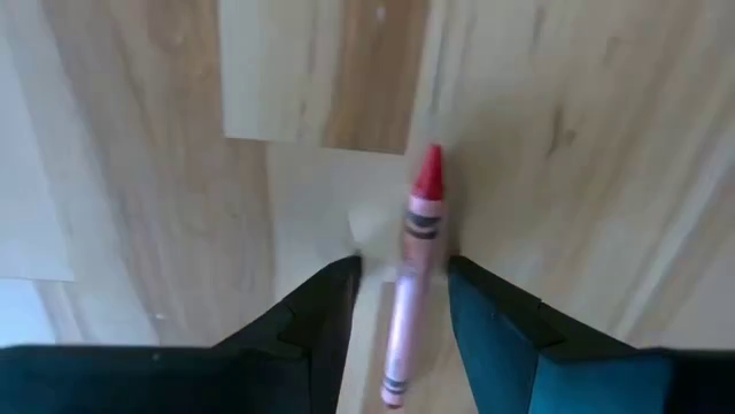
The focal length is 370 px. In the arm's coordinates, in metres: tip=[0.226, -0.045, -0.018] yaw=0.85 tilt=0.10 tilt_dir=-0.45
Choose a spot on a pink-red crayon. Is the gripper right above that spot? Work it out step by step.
Pink-red crayon: pixel (409, 276)
Where the gripper would land: (404, 275)
Offset right in the image ~ 0.000 m
Offset up in the image ~ 0.004 m
Image right, in the arm's axes = (cos(yaw), sin(yaw)) = (cos(0.85), sin(0.85)) = (0.660, 0.751)
Image up, in the arm's axes = (-sin(yaw), cos(yaw)) = (-0.751, 0.660)
Move = offset right * image right + offset up * image up = 0.000 * (0.660, 0.751) + 0.004 * (-0.751, 0.660) = (-0.003, 0.003) m
New position = tip + move = (0.226, -0.045) + (-0.003, 0.003) = (0.223, -0.042) m
Length of the move = sqrt((-0.003)**2 + 0.003**2) = 0.004 m
Lined up (within 0.02 m)? 0.004 < 0.02, so yes
